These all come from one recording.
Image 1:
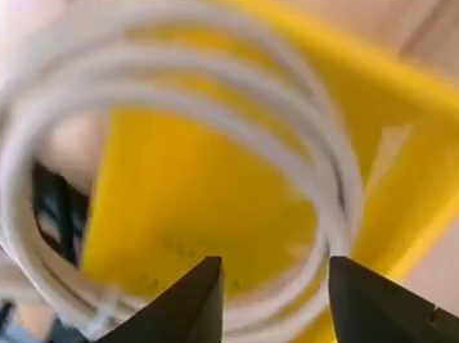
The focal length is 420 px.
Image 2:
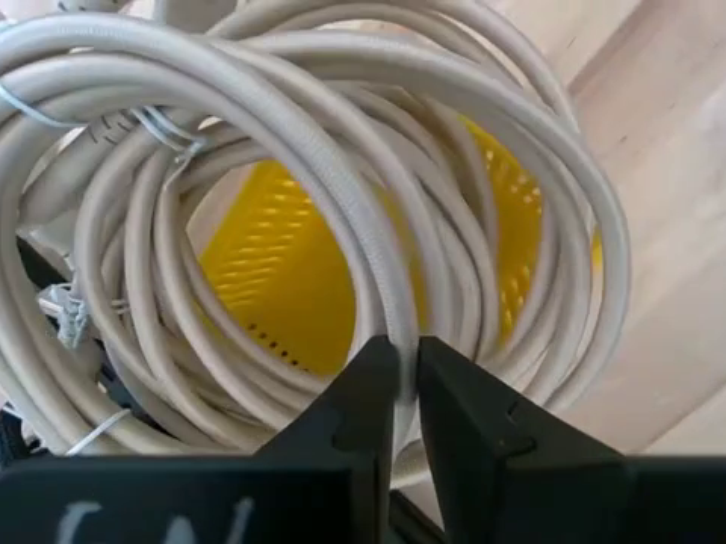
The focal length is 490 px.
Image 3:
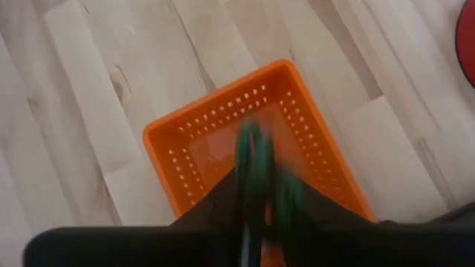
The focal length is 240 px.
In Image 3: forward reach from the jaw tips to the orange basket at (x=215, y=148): 11 centimetres
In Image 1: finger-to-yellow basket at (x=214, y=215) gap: 13 centimetres
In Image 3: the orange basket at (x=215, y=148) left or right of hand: left
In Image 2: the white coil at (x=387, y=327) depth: 10 centimetres
